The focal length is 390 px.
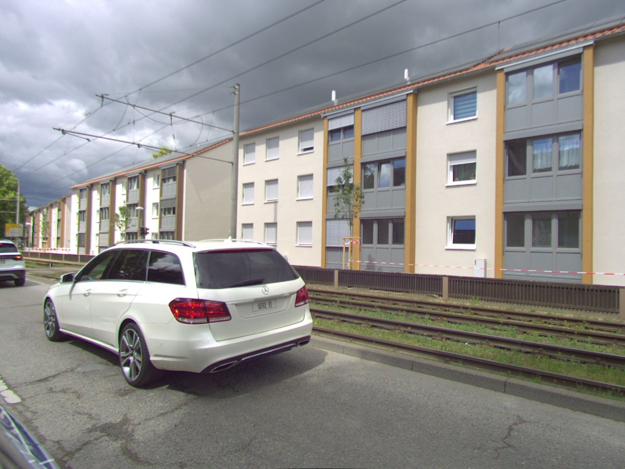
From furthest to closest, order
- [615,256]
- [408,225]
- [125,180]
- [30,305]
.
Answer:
[125,180] > [408,225] > [615,256] > [30,305]

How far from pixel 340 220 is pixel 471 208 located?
21.6 ft

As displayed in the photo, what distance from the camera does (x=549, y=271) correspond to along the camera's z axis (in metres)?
13.6

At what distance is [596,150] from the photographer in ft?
42.7

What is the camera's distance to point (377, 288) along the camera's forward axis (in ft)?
40.5

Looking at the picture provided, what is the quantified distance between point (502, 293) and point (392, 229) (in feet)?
27.8

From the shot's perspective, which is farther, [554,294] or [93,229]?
[93,229]

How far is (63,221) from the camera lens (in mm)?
57394

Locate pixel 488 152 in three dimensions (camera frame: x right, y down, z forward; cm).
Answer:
(709, -321, 1551)

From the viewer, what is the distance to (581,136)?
14082 millimetres

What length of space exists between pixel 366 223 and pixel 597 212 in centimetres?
959

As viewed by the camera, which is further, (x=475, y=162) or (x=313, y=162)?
(x=313, y=162)

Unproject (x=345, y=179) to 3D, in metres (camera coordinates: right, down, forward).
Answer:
(1.47, -2.33, 17.13)

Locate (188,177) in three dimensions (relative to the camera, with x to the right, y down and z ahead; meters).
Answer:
(-10.08, -4.50, 31.96)

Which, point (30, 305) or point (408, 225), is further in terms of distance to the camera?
point (408, 225)

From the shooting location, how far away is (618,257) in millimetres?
12528

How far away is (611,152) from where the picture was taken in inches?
501

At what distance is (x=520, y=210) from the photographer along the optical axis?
554 inches

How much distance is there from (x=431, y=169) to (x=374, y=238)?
4.61 metres

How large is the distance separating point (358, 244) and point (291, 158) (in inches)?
352

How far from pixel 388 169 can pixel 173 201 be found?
19.7m

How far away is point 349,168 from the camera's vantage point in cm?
1684

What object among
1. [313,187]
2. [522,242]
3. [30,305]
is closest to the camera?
[30,305]
